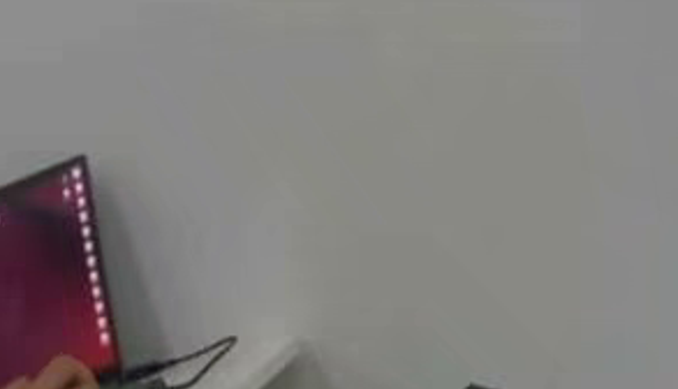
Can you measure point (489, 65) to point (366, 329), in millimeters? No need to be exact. approx. 284 millimeters
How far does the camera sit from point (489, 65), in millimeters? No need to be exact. approx. 699 millimeters
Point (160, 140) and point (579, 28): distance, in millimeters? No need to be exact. approx. 433 millimeters
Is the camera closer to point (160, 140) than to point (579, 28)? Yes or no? no
